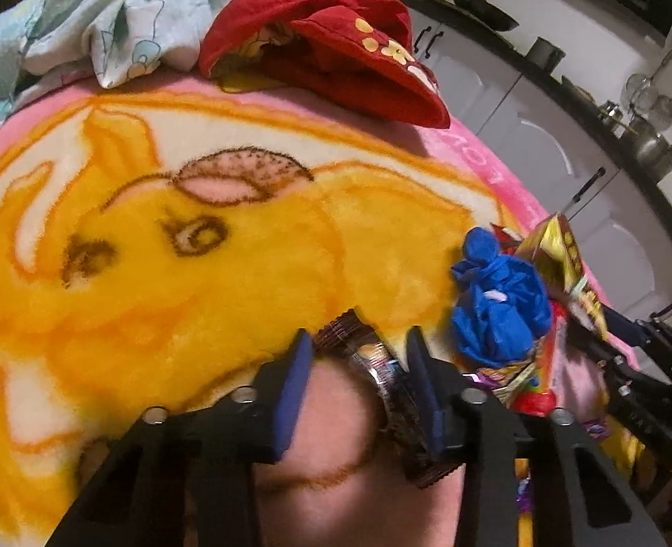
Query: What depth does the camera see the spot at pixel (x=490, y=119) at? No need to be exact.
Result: Maybe 751 millimeters.
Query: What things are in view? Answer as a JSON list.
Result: ["robot gripper", "candy bar in a brown wrapper", "crumpled blue item", "pile of colorful wrappers", "blanket with a cartoon animal", "red patterned cloth item", "pale blue and white patterned cloth", "white kitchen cabinets", "dark countertop", "pots and pans"]
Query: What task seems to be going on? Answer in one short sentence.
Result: The gripper seems to be picking up a wrapped candy bar from a blanket.
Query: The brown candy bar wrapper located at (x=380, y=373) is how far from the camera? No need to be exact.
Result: Roughly 109 millimeters.
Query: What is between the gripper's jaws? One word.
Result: Candy
